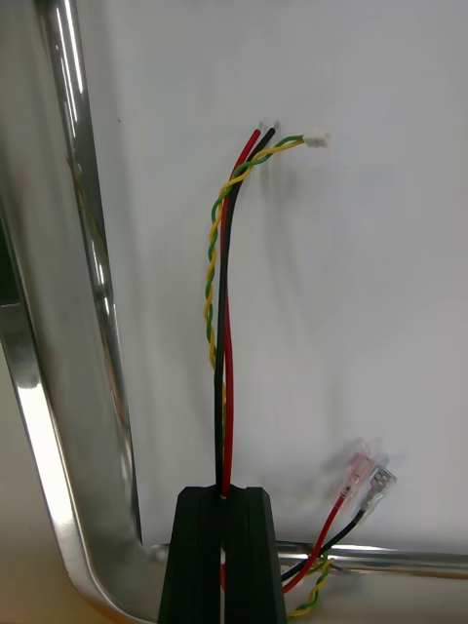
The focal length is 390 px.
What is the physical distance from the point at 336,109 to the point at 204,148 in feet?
0.13

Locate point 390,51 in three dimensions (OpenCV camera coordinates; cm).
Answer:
(4.4, -7.0, 10.2)

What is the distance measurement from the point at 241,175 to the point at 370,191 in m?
0.04

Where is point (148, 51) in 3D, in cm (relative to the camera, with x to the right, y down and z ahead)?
(-2.2, -7.4, 10.8)

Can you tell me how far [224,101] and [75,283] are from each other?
72 mm

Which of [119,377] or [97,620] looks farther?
[97,620]

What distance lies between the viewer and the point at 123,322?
137 mm

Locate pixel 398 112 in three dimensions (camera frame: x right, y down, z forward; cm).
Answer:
(4.8, -5.6, 10.7)

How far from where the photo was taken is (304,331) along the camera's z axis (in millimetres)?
131

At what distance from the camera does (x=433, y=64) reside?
0.10 metres

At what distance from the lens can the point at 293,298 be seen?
0.13 metres

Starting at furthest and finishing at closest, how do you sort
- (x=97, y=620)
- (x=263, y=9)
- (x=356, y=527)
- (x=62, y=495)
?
(x=97, y=620) > (x=356, y=527) > (x=62, y=495) > (x=263, y=9)

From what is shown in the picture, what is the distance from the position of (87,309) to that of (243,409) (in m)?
0.07

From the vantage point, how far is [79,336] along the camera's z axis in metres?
0.13

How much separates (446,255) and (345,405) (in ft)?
0.20

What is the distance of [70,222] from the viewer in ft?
0.39

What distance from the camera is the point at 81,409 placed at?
0.430 ft

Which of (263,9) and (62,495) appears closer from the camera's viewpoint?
(263,9)

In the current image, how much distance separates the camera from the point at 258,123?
0.11 metres

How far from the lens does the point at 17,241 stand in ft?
0.35

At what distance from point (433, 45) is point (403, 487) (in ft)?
0.48

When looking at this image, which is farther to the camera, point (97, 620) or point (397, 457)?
point (97, 620)

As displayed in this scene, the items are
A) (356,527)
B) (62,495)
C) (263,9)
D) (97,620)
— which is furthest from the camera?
(97,620)
